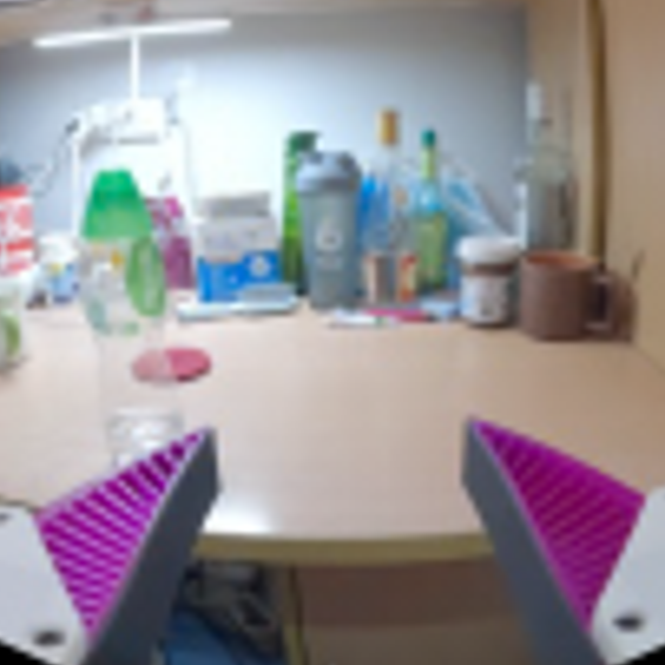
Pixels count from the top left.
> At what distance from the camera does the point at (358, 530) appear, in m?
0.37m
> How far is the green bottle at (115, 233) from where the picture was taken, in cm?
36cm
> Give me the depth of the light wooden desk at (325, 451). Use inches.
18in
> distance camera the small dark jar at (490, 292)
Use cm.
70cm
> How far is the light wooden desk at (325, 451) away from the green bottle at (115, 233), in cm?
23cm
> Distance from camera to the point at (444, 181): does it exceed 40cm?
Yes
